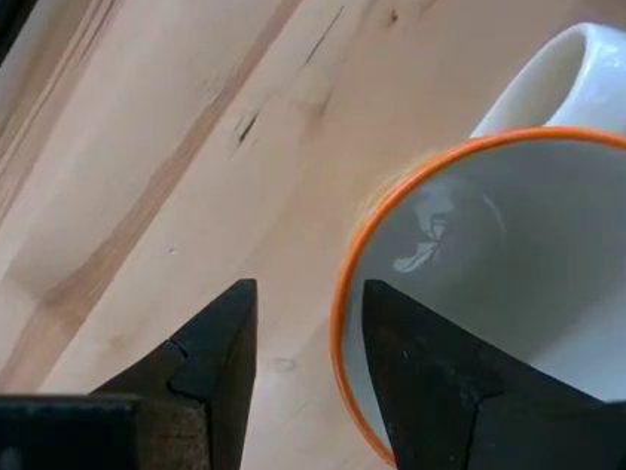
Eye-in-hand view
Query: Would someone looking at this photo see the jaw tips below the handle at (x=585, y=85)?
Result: yes
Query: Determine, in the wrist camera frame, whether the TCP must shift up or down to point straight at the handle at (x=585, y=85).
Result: up
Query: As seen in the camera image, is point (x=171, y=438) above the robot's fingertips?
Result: no
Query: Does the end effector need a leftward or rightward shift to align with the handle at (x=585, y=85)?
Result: right
